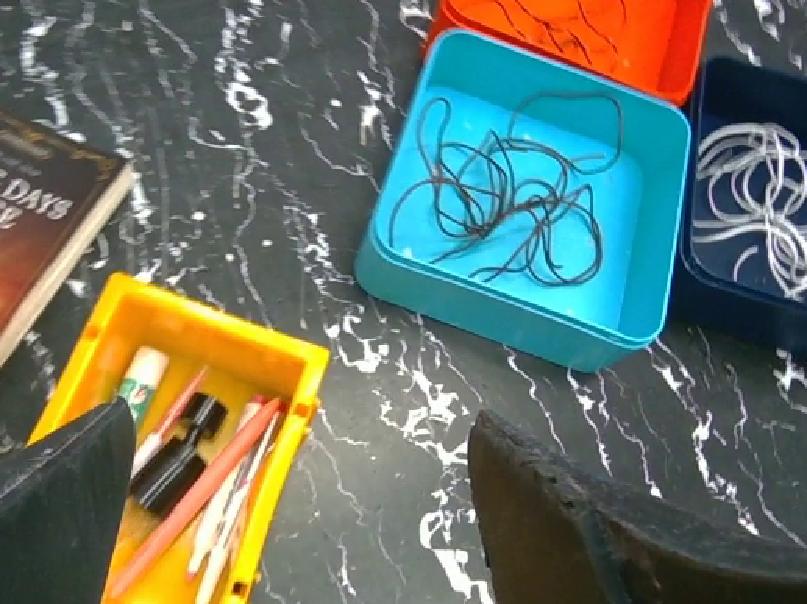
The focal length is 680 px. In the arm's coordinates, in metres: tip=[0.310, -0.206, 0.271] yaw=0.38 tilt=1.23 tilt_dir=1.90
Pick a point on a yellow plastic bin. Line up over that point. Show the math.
Yellow plastic bin: at (270, 364)
Where the gripper would land: (249, 507)
Gap right in the picture ≈ 0.011 m
Gap up in the picture ≈ 0.078 m
Picture right, in the arm's axes = (cos(yaw), sin(yaw)) = (cos(0.38), sin(0.38)) = (0.929, 0.371)
Picture up, in the arm's axes = (-sin(yaw), cos(yaw)) = (-0.371, 0.929)
Move = gap right · picture right + gap up · picture up = 0.011 · (0.929, 0.371) + 0.078 · (-0.371, 0.929) = (-0.019, 0.077) m
Target = tip + move = (0.310, -0.206) + (-0.019, 0.077) = (0.291, -0.129) m
Distance to move = √((-0.019)² + 0.077²) = 0.079 m
Lined up before moving (within 0.02 m)? 0.079 ≥ 0.02, so no
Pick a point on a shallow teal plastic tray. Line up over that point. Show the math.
Shallow teal plastic tray: at (578, 325)
Where the gripper would land: (249, 507)
Gap right in the picture ≈ 0.190 m
Gap up in the picture ≈ 0.108 m
Picture right, in the arm's axes = (cos(yaw), sin(yaw)) = (cos(0.38), sin(0.38)) = (0.929, 0.371)
Picture up, in the arm's axes = (-sin(yaw), cos(yaw)) = (-0.371, 0.929)
Move = gap right · picture right + gap up · picture up = 0.190 · (0.929, 0.371) + 0.108 · (-0.371, 0.929) = (0.136, 0.171) m
Target = tip + move = (0.310, -0.206) + (0.136, 0.171) = (0.446, -0.035) m
Distance to move = √(0.136² + 0.171²) = 0.218 m
Lined up before moving (within 0.02 m)? 0.218 ≥ 0.02, so no
